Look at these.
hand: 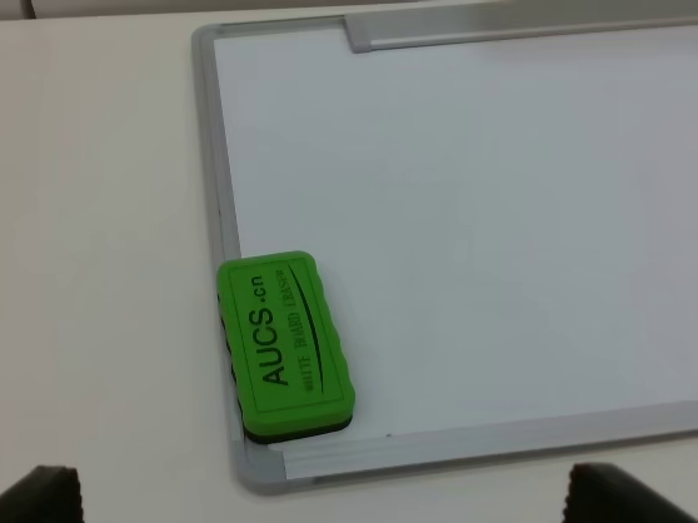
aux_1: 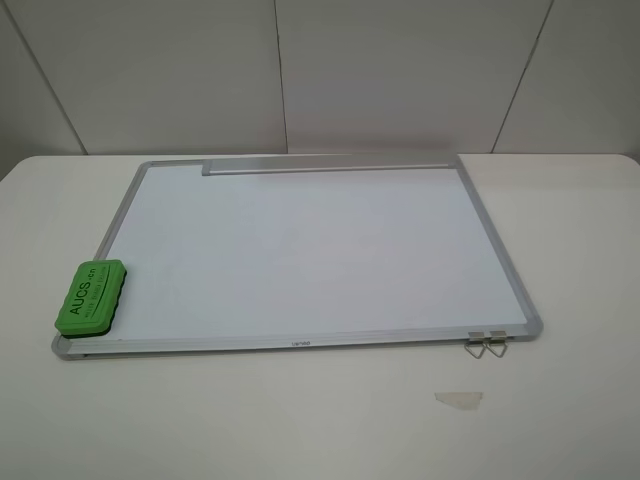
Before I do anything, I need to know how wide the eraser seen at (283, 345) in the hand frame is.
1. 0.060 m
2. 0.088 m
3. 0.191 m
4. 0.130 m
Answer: 1
